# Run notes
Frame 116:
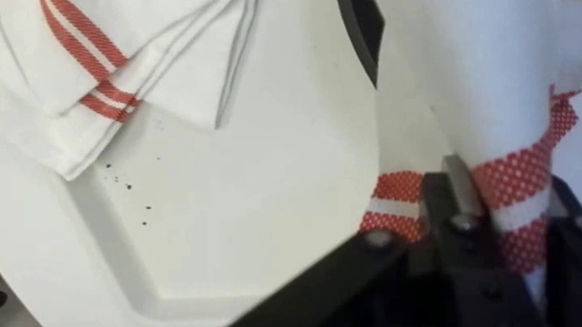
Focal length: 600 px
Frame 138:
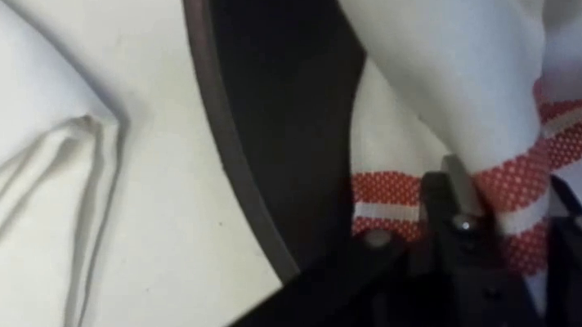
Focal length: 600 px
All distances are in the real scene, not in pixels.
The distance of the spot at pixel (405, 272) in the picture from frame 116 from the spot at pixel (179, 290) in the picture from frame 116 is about 0.483 m.
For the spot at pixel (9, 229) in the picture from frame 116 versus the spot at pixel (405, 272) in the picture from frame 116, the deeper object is the spot at pixel (9, 229) in the picture from frame 116.
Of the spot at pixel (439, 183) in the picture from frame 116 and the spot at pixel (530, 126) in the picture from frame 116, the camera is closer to the spot at pixel (530, 126) in the picture from frame 116.
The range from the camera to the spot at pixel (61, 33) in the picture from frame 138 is 0.233 m.
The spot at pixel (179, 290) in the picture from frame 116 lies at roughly 0.574 m from the camera.
